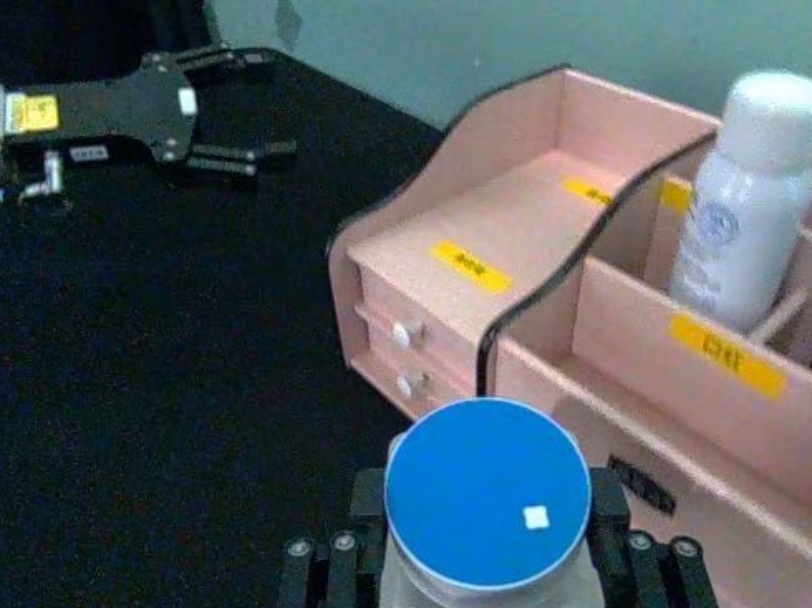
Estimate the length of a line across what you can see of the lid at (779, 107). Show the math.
True size ≈ 3.7 cm
Edge pixels: (761, 170), (789, 73)
Apparent size = √((789 - 761)² + (170 - 73)²) = 101 px
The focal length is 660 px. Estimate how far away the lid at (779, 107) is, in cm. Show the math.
Depth = focal length · true size / apparent size = 660 · 3.7 / 101 = 24.2 cm
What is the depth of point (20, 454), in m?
0.35
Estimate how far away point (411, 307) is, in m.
0.33
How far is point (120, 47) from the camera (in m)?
0.92
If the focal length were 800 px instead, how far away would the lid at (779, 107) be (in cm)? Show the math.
Depth = focal length · true size / apparent size = 800 · 3.7 / 101 = 29.3 cm
